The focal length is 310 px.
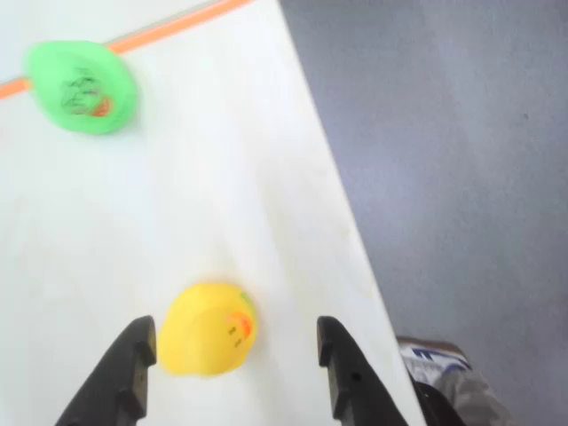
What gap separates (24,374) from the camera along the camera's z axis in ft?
0.667

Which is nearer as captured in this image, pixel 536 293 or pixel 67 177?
pixel 67 177

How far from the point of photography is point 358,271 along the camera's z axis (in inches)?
7.83

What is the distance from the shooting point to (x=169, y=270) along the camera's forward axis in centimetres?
20.6

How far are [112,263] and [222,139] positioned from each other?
0.114 meters

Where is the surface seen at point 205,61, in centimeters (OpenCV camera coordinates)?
(-3.9, -12.6, 22.7)

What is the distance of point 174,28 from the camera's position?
23.0 cm

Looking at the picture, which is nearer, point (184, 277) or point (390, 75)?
point (184, 277)

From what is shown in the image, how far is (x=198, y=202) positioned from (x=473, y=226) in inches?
29.29

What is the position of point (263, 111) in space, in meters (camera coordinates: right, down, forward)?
(0.003, -0.087, 0.219)

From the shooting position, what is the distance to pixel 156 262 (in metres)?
0.207

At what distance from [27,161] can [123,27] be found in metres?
0.122

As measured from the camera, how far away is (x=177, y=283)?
20.4cm

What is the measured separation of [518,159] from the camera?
729mm

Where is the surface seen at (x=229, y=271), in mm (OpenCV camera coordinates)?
(-20, 25, 203)

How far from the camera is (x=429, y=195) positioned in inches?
28.88

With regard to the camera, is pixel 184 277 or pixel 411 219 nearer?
pixel 184 277

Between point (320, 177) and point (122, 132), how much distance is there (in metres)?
0.145

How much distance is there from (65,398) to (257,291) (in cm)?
14.3

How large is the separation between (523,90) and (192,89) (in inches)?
35.11

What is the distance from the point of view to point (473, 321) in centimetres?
70.7
